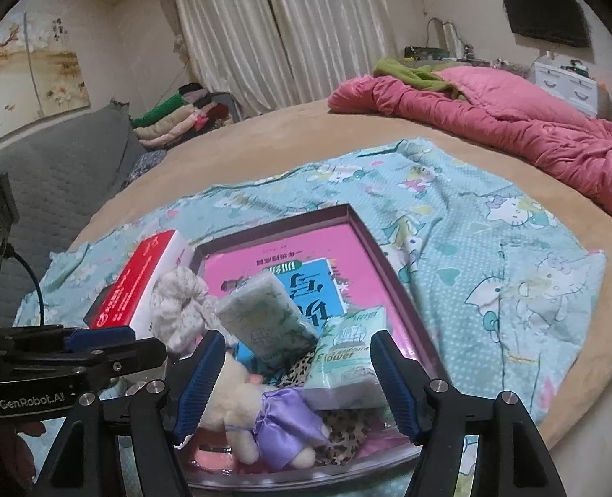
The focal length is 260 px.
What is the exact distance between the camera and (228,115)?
2.23 m

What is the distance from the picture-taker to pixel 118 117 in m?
1.29

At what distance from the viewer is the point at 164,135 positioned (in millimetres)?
1584

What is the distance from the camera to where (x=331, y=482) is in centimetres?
10.9

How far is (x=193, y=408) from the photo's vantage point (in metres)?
0.07

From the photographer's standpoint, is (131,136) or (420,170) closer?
(420,170)

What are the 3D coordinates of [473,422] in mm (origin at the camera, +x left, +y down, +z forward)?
(-54, 54, 56)

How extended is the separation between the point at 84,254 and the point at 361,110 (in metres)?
1.12

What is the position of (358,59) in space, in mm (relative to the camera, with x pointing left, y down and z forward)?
(-596, -2144, 2305)

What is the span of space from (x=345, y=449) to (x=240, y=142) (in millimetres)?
1094

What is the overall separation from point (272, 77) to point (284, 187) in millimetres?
2468

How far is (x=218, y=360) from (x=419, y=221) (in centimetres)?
30.1

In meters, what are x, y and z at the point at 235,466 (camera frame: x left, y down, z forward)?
(0.048, 0.151, 0.128)

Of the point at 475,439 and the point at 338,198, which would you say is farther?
the point at 338,198

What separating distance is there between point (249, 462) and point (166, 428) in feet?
0.35

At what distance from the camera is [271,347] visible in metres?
0.19

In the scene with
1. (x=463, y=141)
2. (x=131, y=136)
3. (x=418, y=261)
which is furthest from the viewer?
(x=131, y=136)

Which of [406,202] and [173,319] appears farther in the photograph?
[406,202]

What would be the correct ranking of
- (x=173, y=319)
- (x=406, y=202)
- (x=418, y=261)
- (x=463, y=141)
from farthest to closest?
(x=463, y=141), (x=406, y=202), (x=418, y=261), (x=173, y=319)

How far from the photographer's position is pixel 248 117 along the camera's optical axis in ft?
8.21

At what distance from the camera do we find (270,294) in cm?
17.3

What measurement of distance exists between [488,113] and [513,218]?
1.454 feet

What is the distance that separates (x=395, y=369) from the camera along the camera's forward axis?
8.4 centimetres
